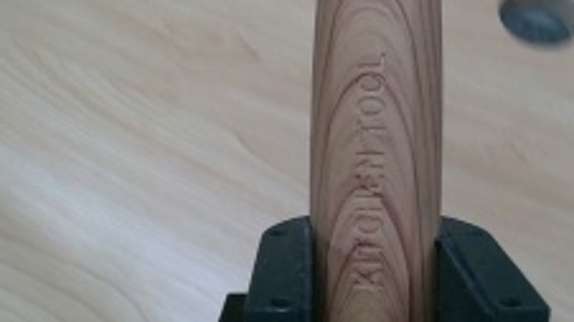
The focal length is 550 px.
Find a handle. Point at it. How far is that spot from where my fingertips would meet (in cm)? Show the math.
Where the fingertips would meet: pixel (367, 260), depth ≈ 11.2 cm
Handle: pixel (374, 112), depth ≈ 9.0 cm
Forward = object depth − fingertip depth = 9.0 − 11.2 = -2.2 cm
Right of the fingertips ≈ -0.1 cm
Down from the fingertips ≈ -2.5 cm
Total distance = √(forward² + right² + down²) = √((-2.2)² + (-0.1)² + (-2.5)²) = 3.3 cm
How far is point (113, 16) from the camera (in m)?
0.321
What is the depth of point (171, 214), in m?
0.272
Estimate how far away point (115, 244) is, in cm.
26.5
